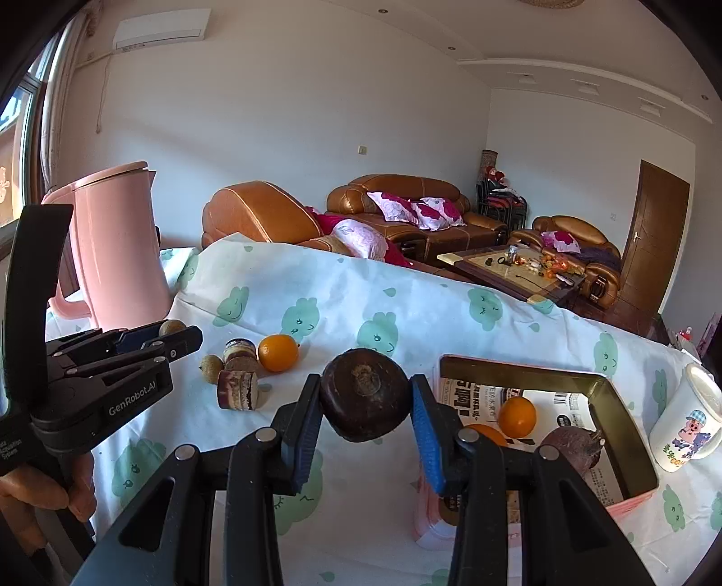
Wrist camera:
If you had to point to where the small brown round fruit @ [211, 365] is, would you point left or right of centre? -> Left
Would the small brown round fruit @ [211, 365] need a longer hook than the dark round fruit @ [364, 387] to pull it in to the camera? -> Yes
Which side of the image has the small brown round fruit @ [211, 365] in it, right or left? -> Left
